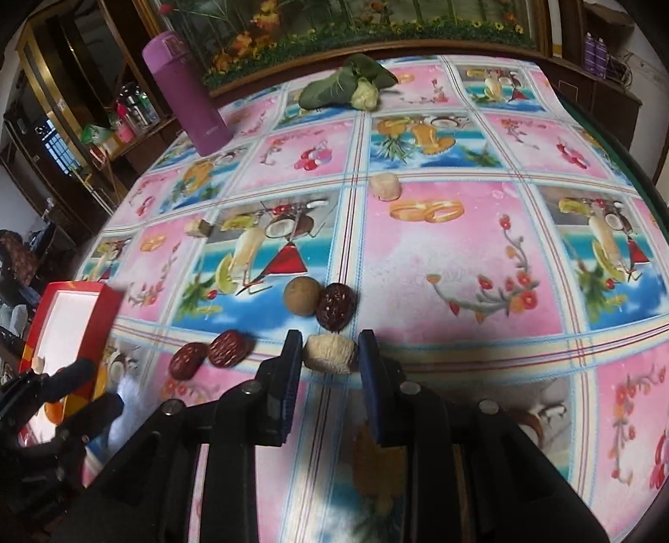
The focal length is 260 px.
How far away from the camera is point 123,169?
1.418 m

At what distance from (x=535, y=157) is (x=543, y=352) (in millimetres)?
195

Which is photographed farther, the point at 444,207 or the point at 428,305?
the point at 444,207

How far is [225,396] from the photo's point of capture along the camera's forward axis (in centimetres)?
7.1

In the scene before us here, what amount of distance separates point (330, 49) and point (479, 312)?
1.258m

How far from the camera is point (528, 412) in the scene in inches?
3.52

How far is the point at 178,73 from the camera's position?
0.245 metres

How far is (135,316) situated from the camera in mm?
197

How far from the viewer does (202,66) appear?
95.4 centimetres

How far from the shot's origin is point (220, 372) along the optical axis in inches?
5.72

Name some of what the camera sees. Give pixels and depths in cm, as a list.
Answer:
- leafy green vegetable (344, 87): 28.5 cm
- fruit-print tablecloth (452, 265): 14.8 cm
- round tan fruit (301, 296): 14.1 cm
- wrinkled dark red date (336, 306): 13.6 cm
- small tan chunk (198, 227): 21.3 cm
- upright purple flask (183, 92): 27.1 cm

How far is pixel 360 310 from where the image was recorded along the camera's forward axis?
0.483ft

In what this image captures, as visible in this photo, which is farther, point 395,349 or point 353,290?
point 353,290

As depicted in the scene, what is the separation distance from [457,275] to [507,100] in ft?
1.095

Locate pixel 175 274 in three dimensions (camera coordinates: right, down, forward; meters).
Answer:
(-0.146, 0.002, 0.212)

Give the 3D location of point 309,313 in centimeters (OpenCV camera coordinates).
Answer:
(-1.4, 2.4, 14.6)

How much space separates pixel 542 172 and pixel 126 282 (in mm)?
444

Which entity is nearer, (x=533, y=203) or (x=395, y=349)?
(x=395, y=349)
